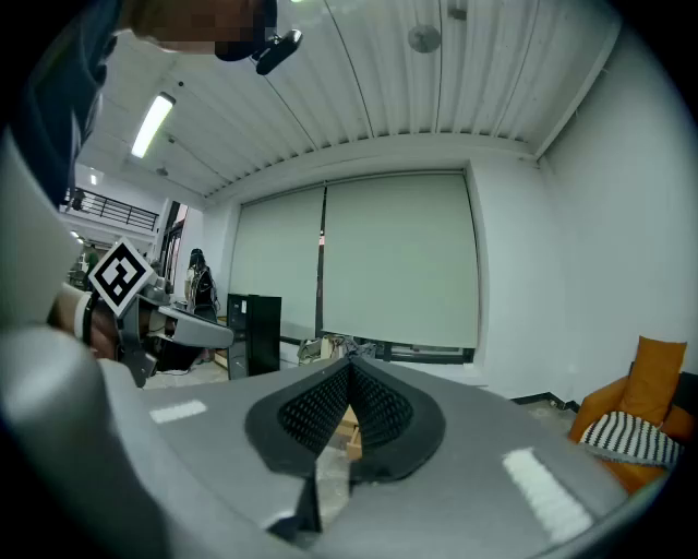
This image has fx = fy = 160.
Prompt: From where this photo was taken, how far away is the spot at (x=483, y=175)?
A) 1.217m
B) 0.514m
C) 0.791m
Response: A) 1.217m

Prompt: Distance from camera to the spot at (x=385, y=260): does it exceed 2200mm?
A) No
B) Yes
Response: A) No

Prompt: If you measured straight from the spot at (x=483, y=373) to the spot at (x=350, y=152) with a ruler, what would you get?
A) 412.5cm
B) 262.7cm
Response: B) 262.7cm

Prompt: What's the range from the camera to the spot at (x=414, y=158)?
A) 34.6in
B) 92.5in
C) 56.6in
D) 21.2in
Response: C) 56.6in

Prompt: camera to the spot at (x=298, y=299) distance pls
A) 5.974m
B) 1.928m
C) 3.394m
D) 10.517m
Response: B) 1.928m

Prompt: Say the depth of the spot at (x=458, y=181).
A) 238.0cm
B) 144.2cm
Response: B) 144.2cm

